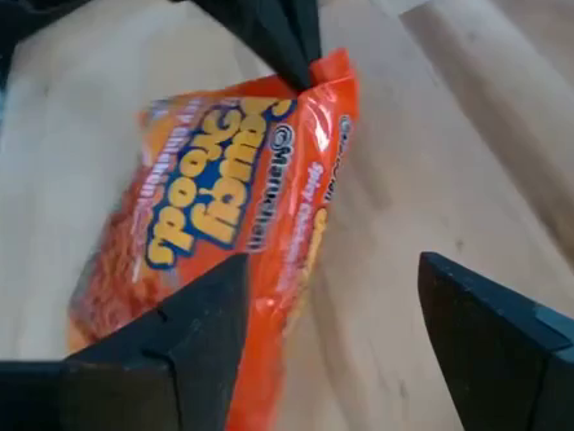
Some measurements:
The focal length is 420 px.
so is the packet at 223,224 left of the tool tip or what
Yes.
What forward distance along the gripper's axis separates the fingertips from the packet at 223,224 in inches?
1.9 inches.
